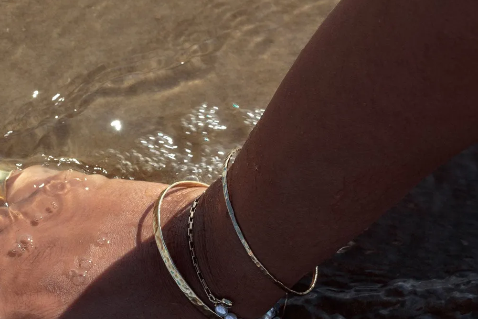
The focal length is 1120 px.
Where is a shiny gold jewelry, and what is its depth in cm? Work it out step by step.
Location: (244, 240)
Edge pixels: (221, 170), (293, 295)
Span in pixels = √((293 - 221)² + (295 - 170)²) = 144 px
Real span ≈ 4.9 cm
Distance from the camera = focal length × real span / span in pixels = 1120 × 4.9 / 144 = 38.1 cm
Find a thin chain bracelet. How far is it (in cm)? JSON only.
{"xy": [226, 302], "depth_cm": 40.0}
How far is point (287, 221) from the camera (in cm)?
36.7
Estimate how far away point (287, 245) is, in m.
0.37
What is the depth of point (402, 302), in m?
0.41
